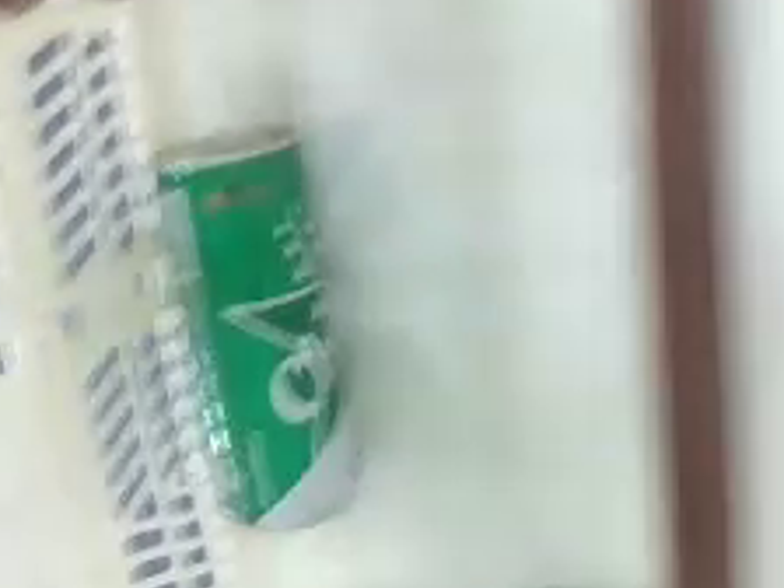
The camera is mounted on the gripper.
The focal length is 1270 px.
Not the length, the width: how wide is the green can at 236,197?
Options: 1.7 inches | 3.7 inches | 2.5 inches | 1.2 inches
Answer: 1.7 inches
